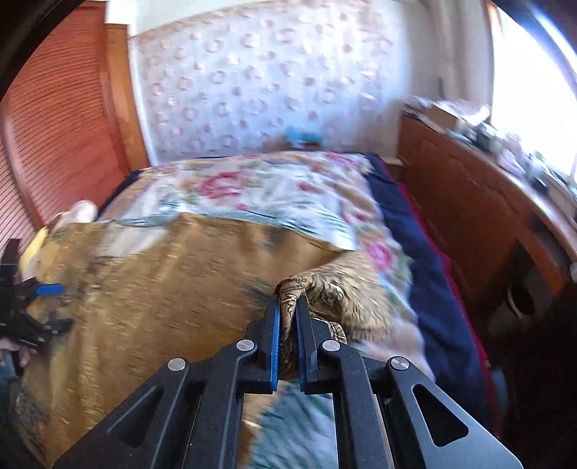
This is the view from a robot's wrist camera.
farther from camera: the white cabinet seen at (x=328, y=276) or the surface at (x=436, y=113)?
Not in this picture

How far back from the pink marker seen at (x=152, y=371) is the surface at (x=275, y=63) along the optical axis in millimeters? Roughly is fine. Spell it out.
Not in the image

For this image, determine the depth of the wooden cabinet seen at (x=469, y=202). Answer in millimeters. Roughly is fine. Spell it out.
Nine hundred thirty-eight millimetres

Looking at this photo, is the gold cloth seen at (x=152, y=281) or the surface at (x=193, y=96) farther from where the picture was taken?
The surface at (x=193, y=96)

